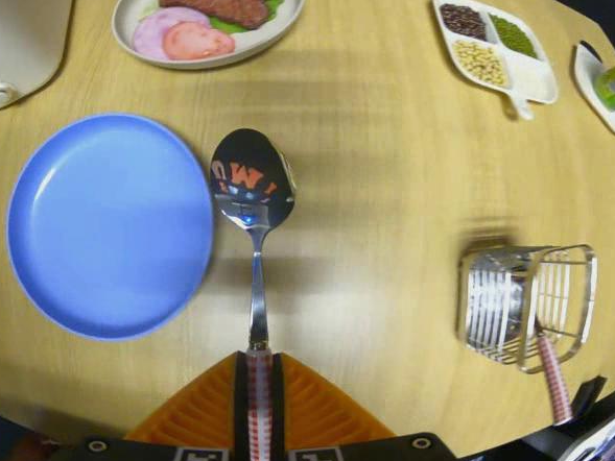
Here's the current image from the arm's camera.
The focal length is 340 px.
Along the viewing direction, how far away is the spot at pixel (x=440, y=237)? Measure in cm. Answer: The camera is 28.7 centimeters from the spot at pixel (x=440, y=237).
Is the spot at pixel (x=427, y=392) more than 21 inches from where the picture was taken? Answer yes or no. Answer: No
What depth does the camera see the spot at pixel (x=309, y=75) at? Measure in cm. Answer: The camera is 28.9 centimeters from the spot at pixel (x=309, y=75).
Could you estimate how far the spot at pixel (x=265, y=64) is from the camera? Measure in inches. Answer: About 11.3 inches from the camera.
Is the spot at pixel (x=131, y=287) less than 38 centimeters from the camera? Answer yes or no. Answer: Yes
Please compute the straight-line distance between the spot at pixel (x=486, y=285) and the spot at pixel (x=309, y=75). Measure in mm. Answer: Estimated: 264 millimeters.
